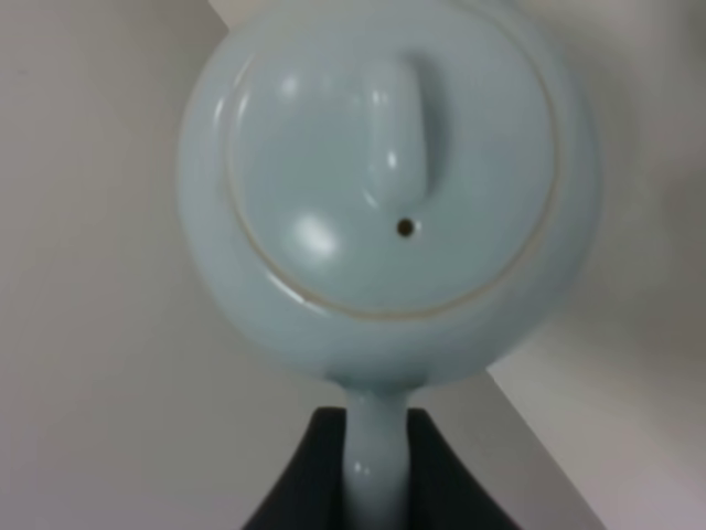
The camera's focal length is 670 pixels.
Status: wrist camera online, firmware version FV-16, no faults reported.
I want the one farther from the camera, the handle at 372,464 or the spot at 577,459. the spot at 577,459
Depth to the spot at 140,421, please. A rough figure will do. 297 millimeters
Give me the depth of the spot at 557,20. A rough figure will do. 175 millimeters
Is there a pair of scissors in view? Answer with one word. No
Can you tell how far the spot at 648,95 is from the camera? A rough figure will do. 167 millimeters
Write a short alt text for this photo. A shiny pale blue lidded pot seen from above, with dark gripper fingers at the bottom edge.
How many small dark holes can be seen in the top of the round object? There is one small dark hole.
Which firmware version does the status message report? The status message reports firmware version FV-16.
